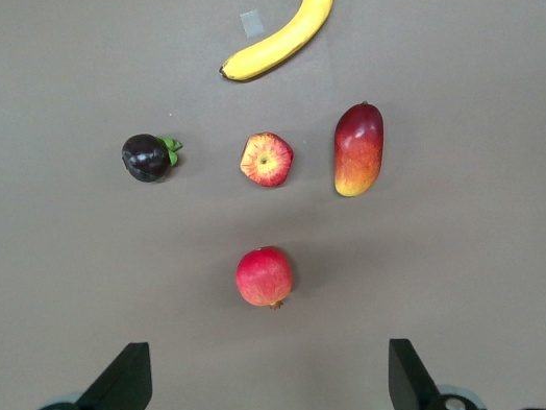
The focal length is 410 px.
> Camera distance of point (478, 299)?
59.6 cm.
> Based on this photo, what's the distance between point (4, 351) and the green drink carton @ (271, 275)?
This photo doesn't show any green drink carton.
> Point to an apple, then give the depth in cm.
(265, 159), 50.6 cm
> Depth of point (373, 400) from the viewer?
Somewhere near 64.2 cm.
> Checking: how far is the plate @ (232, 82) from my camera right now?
This image doesn't seem to have a plate in it.
